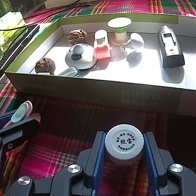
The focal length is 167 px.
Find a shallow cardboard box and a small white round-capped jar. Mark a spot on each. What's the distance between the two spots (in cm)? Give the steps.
Shallow cardboard box: pixel (113, 94), depth ≈ 14.9 cm
Small white round-capped jar: pixel (124, 143), depth ≈ 10.9 cm
Gap in the image plane ≈ 3.4 cm
Depth gap = 14.9 − 10.9 = 4.0 cm
Total distance = √(gap in the image plane² + depth gap²) = √(3.4² + 4.0²) = 5.2 cm
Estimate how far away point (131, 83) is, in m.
0.132
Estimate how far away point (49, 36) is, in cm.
25.0
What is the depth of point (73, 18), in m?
0.256
